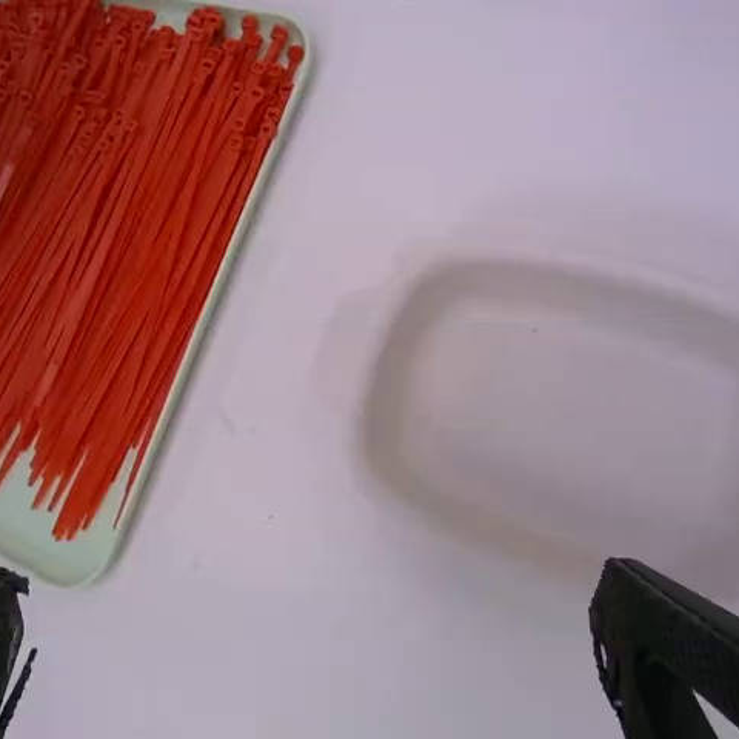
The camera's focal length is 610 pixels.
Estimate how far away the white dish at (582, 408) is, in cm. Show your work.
Real size ≈ 15.4 cm
Opposite edges: (562, 571), (608, 265)
Size in pixels = sqrt((608 - 562)^2 + (571 - 265)^2) = 309 px
Depth = focal length * real size / size in pixels = 610 * 15.4 / 309 = 30.4 cm
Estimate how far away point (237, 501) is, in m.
0.340
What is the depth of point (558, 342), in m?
0.307
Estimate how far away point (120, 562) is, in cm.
35.4
